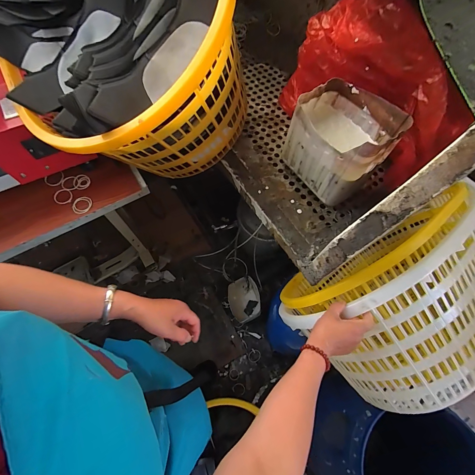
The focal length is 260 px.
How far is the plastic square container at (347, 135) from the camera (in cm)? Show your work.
Opposite edges: (384, 99), (312, 192)
Actual span ~ 25.5 cm
Apparent span = sqrt((384 - 312)**2 + (192 - 99)**2) = 118 px
Depth = focal length * actual span / apparent span = 260 * 25.5 / 118 = 56.2 cm
